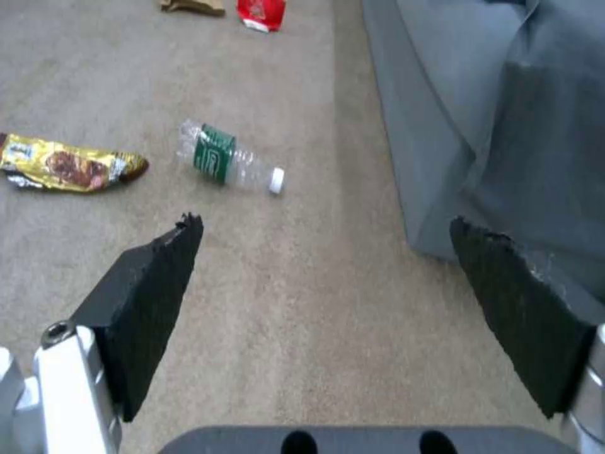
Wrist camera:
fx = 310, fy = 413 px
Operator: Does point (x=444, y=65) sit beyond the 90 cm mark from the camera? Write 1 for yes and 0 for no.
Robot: 0
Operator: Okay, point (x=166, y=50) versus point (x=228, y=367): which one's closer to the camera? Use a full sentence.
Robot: Between point (x=166, y=50) and point (x=228, y=367), the one closer to the camera is point (x=228, y=367).
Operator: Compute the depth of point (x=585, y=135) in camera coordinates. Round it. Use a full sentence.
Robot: From the viewpoint of this photo, point (x=585, y=135) is 31 cm away.
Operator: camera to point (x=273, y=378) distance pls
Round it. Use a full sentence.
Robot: Relative to the camera, point (x=273, y=378) sits at a depth of 36 cm.
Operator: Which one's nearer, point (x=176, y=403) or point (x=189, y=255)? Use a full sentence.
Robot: Depth-wise, of point (x=176, y=403) and point (x=189, y=255), the nearer is point (x=189, y=255).
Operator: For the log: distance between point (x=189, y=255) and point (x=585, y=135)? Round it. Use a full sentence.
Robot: Going straight from point (x=189, y=255) to point (x=585, y=135) covers 39 cm.
